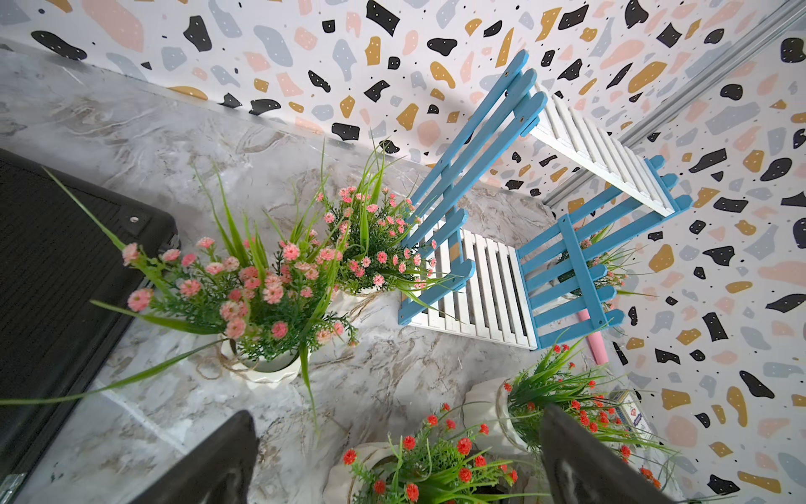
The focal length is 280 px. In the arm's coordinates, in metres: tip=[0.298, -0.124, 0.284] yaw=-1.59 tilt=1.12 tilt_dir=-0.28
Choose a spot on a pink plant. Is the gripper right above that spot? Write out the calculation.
Pink plant: pixel (141, 296)
Going straight down, the gripper lands at: (277, 448)
Offset right in the picture ≈ -0.107 m
Offset up in the picture ≈ 0.056 m
Picture right, in the arm's axes = (cos(yaw), sin(yaw)) = (cos(-1.59), sin(-1.59)) = (-0.019, -1.000)
Picture up, in the arm's axes = (-sin(yaw), cos(yaw)) = (1.000, -0.019)
Move = offset right × picture right + offset up × picture up = -0.107 × (-0.019, -1.000) + 0.056 × (1.000, -0.019) = (0.058, 0.106) m
New position = tip + move = (0.298, -0.124) + (0.058, 0.106) = (0.356, -0.018) m
Distance to move = √(0.058² + 0.106²) = 0.121 m
Lined up (within 0.02 m)? 0.121 ≥ 0.02, so no
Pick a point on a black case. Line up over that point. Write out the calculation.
Black case: pixel (63, 268)
Going straight down, the gripper lands at: (277, 448)
Offset right in the picture ≈ -0.203 m
Offset up in the picture ≈ 0.114 m
Picture right, in the arm's axes = (cos(yaw), sin(yaw)) = (cos(-1.59), sin(-1.59)) = (-0.019, -1.000)
Picture up, in the arm's axes = (-sin(yaw), cos(yaw)) = (1.000, -0.019)
Move = offset right × picture right + offset up × picture up = -0.203 × (-0.019, -1.000) + 0.114 × (1.000, -0.019) = (0.118, 0.201) m
New position = tip + move = (0.298, -0.124) + (0.118, 0.201) = (0.416, 0.077) m
Distance to move = √(0.118² + 0.201²) = 0.233 m
Lined up before the move (within 0.02 m)? 0.233 ≥ 0.02, so no
